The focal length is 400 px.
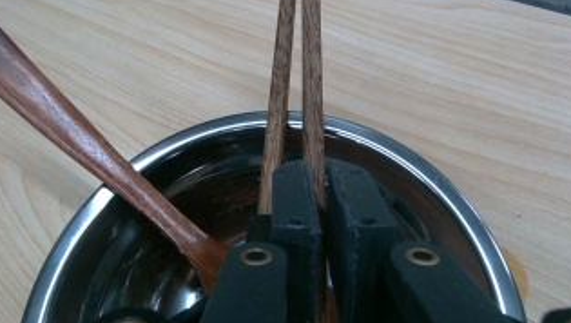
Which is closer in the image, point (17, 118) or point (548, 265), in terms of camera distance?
point (548, 265)

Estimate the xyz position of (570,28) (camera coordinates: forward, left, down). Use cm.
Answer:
(22.5, -16.2, -7.6)

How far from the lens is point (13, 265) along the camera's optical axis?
0.562 feet

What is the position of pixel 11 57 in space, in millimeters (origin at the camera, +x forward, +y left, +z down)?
(128, 89, -34)

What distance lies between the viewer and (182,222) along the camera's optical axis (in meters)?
0.125

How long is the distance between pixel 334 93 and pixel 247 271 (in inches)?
6.27

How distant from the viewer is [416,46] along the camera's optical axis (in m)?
0.226

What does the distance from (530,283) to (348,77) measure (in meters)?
0.130

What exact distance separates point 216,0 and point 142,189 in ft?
0.591

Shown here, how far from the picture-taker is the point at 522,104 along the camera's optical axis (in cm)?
19.9

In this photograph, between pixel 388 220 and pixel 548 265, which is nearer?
pixel 388 220

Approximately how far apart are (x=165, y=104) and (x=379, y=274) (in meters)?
0.173

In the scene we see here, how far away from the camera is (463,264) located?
114mm

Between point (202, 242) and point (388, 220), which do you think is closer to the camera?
point (388, 220)

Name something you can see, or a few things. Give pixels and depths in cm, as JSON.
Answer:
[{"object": "wooden spoon", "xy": [37, 95], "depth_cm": 12.7}]

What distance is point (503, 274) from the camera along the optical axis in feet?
0.347

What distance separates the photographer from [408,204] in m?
0.128

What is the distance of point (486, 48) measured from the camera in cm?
22.2
